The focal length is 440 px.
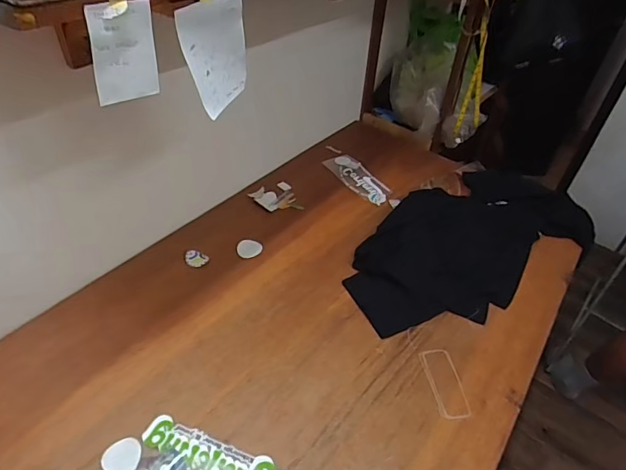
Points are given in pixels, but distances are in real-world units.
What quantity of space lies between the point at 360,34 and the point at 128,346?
48.41 inches

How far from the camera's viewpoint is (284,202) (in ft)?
4.214

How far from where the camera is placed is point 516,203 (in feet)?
4.469

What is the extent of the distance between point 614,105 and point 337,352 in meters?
2.020

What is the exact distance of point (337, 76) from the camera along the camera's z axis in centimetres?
161.5

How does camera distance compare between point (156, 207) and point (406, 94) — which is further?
point (406, 94)

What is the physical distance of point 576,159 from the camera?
2.333 metres

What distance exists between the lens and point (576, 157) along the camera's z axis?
2.351 meters

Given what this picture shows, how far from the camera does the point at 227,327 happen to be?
966mm

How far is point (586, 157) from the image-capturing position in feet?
7.347

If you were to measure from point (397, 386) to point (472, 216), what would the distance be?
0.660 meters

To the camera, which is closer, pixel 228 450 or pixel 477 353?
pixel 228 450

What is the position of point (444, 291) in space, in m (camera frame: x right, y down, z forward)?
(0.319, 0.137, 1.057)

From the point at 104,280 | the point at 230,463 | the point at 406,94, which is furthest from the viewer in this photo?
the point at 406,94

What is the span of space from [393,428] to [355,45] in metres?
1.260

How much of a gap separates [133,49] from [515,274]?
3.403 ft

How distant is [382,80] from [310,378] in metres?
1.190

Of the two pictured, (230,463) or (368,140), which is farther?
(368,140)

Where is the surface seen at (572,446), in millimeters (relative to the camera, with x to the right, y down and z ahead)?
(982, 801, 1627)

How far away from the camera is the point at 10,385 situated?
85.2cm

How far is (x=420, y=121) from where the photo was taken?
158.4 cm

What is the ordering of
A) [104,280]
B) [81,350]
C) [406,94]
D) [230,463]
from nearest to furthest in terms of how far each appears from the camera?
[230,463] → [81,350] → [104,280] → [406,94]

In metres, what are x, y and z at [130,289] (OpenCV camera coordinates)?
(-0.412, 0.124, 1.029)
